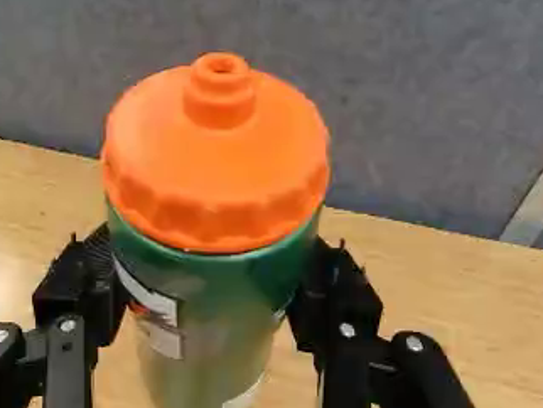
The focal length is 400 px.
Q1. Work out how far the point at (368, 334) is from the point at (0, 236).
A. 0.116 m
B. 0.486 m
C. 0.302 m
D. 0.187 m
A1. B.

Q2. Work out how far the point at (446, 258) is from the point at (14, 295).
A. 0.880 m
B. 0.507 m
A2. B.

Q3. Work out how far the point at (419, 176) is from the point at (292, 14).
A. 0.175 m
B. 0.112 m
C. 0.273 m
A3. C.

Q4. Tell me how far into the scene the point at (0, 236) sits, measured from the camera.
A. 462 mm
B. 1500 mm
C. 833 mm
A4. A.

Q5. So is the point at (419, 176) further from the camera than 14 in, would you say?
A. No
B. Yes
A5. B.

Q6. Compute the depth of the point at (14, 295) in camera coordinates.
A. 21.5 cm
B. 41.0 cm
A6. B.

